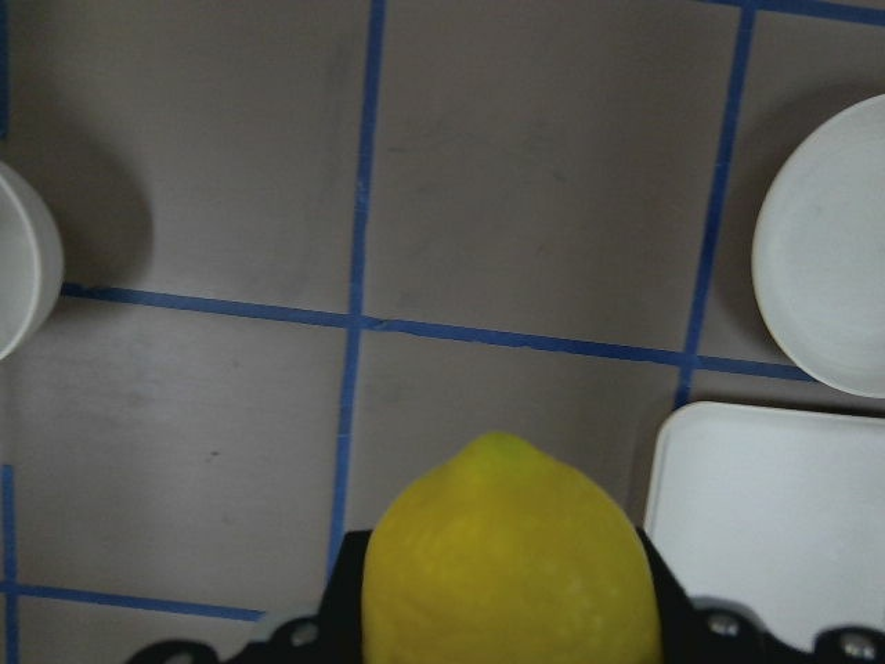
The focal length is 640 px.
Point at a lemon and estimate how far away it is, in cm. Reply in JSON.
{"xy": [505, 560], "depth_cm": 10.4}
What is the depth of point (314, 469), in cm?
47.5
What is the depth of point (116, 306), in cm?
45.2
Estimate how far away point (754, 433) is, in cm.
46.6
